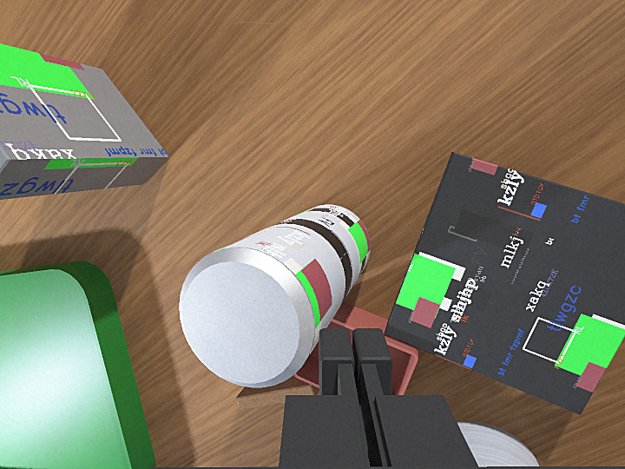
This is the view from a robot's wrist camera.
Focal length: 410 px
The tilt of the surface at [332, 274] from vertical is 0°.
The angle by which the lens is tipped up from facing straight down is 20°.
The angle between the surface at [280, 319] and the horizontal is 0°.
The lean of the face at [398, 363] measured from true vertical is 90°.
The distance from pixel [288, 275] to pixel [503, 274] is 5.4 inches.
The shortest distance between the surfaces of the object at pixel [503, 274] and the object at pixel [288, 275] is 1.0 inches.
